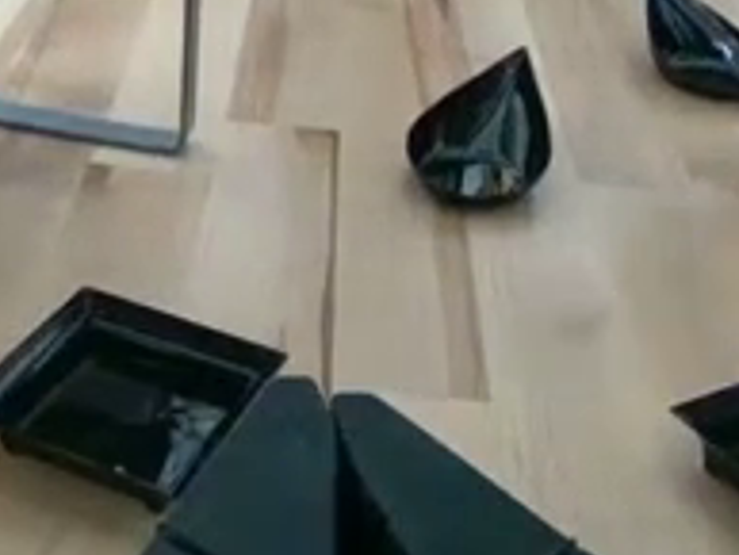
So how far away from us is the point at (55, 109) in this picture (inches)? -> ~18.7 in
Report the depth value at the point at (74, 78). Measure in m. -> ~0.502 m
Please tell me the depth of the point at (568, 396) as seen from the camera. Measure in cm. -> ~36.2 cm
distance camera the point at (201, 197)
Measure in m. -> ~0.435 m
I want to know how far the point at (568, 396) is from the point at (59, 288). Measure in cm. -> ~15.5 cm
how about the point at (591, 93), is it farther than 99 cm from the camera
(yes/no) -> no
